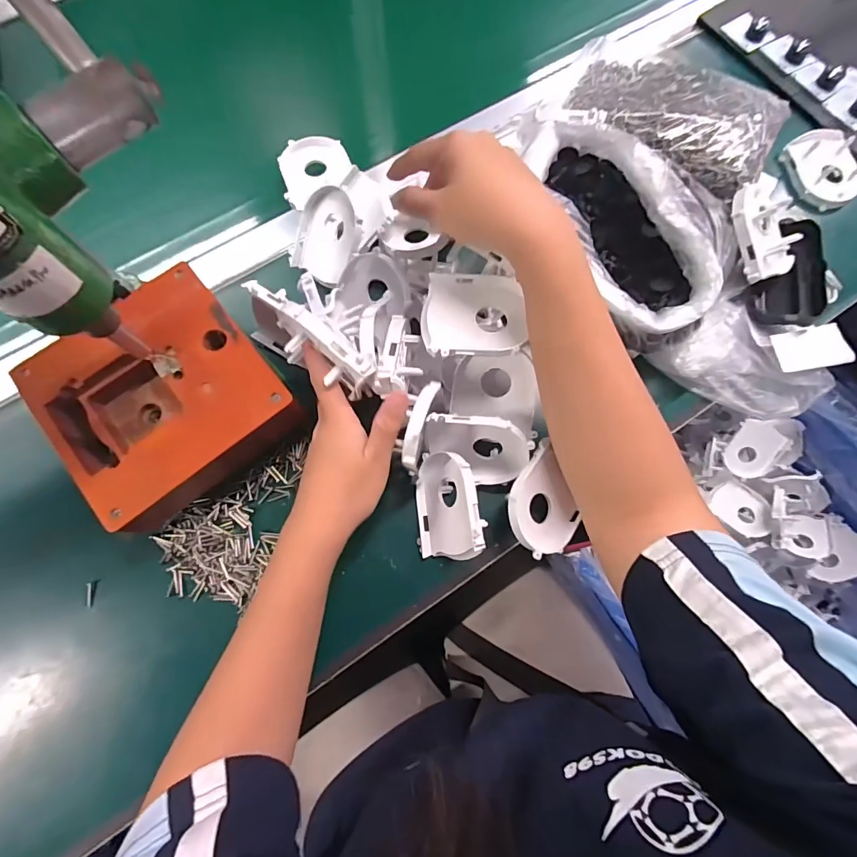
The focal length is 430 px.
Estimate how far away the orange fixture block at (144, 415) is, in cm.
34.2
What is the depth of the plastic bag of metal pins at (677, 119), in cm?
44.0
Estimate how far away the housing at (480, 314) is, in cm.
31.6
